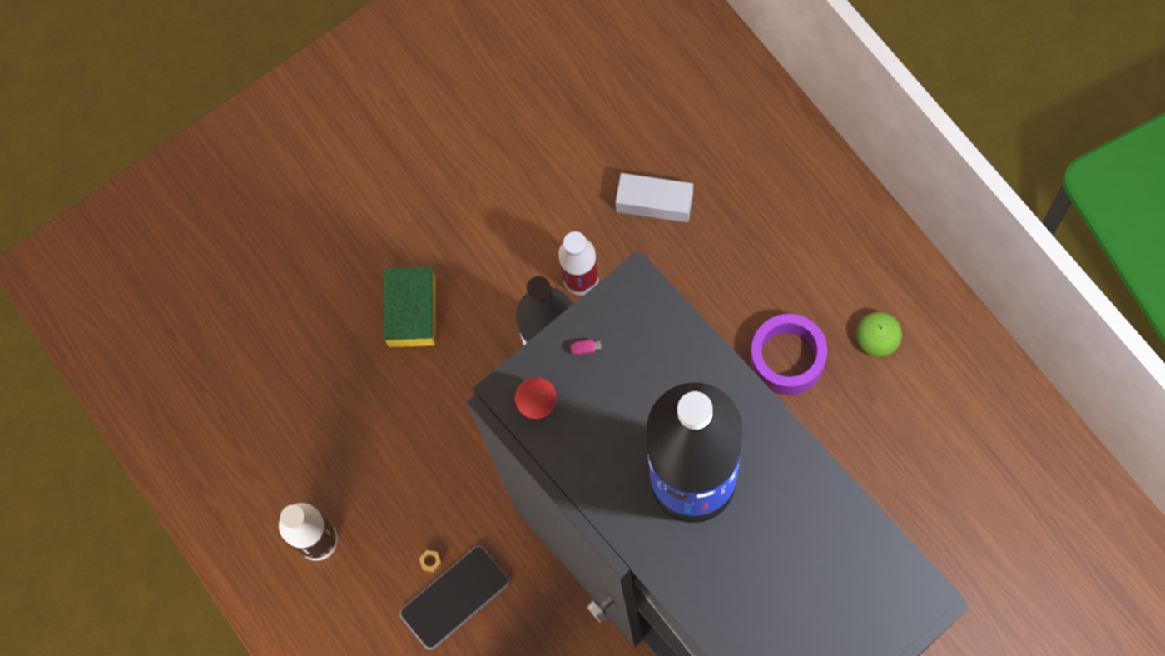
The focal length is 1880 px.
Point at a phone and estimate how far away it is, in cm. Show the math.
Location: (454, 597)
Endpoints: (413, 632), (495, 562)
Apparent size = √((495 - 413)² + (632 - 562)²) = 108 px
True size ≈ 14.2 cm
Distance = focal length × true size / apparent size = 1880 × 14.2 / 108 = 247.2 cm
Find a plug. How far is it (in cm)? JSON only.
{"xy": [585, 347], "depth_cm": 197.5}
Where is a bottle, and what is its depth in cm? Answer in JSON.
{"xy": [578, 264], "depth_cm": 251.6}
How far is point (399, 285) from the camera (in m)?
2.608
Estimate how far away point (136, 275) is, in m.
2.675
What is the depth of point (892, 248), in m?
2.627
